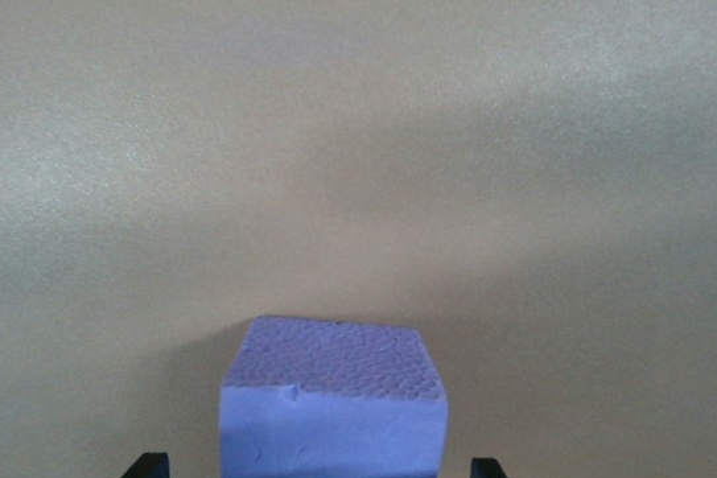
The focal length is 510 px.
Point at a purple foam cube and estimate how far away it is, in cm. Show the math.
Position in the image: (333, 450)
Endpoints: (219, 444), (441, 458)
Apparent size = √((441 − 219)² + (458 − 444)²) = 222 px
Real size ≈ 5.8 cm
Distance from the camera = focal length × real size ÷ apparent size = 510 × 5.8 ÷ 222 = 13.3 cm
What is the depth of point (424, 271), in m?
0.182
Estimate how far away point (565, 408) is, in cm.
19.6
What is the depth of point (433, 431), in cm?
13.3
